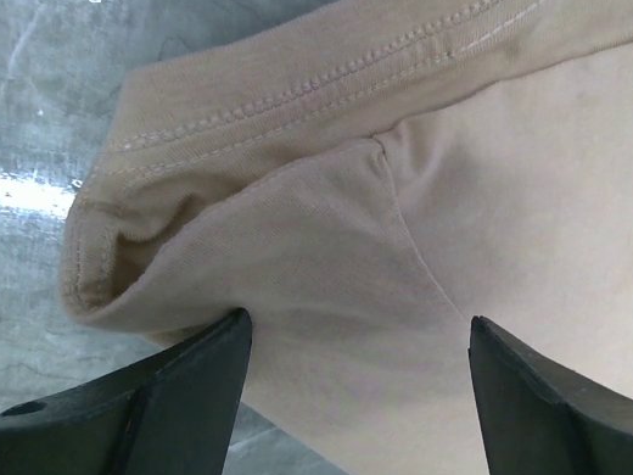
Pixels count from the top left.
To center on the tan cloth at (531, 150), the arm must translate right.
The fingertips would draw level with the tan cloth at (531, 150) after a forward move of 5.0 cm.
